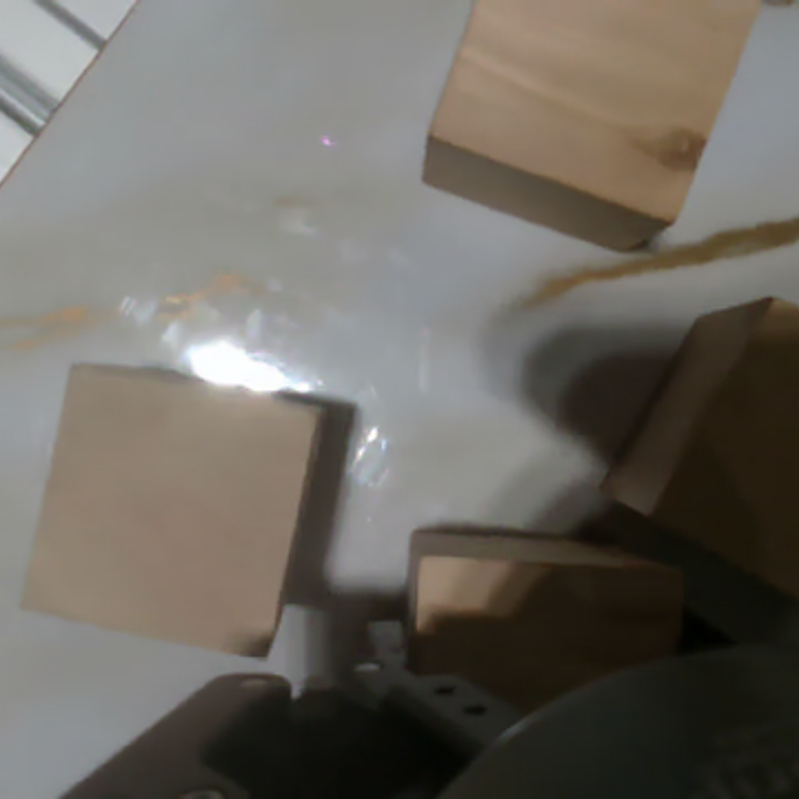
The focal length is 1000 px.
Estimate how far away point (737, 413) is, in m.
0.189
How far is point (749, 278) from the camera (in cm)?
23.7
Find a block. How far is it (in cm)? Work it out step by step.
Position in the image: (591, 78)
Edge pixels: (463, 44), (708, 135)
Span in pixels = √((708 − 463)² + (135 − 44)²) = 261 px
True span ≈ 4.9 cm
Depth = focal length × true span ÷ span in pixels = 1000 × 4.9 ÷ 261 = 18.8 cm
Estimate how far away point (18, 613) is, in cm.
24.2
